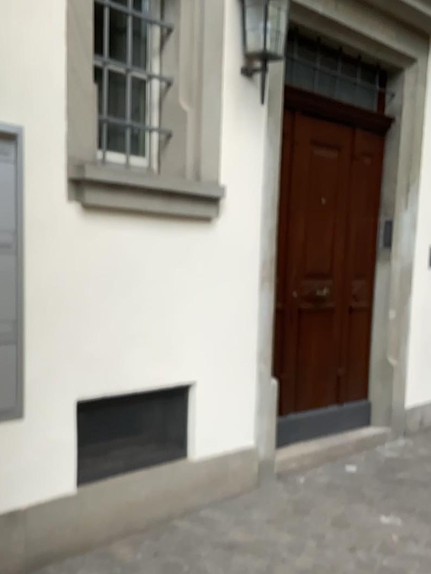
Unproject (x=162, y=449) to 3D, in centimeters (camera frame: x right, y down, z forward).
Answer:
(-24, 72, 384)

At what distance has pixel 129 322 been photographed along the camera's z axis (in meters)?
3.62

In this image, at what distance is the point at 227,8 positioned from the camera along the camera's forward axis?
408 cm

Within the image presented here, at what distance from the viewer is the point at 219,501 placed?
422 cm

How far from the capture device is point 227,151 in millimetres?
4164

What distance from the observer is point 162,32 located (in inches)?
152

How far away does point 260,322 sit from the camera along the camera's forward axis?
4.37m

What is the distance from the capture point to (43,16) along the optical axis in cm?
314

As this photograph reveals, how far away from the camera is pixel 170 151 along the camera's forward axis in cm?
392

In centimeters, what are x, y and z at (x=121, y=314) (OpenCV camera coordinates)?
(-39, 11, 357)

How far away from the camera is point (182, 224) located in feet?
12.7

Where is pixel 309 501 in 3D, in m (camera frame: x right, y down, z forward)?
(0.48, 1.11, 4.48)
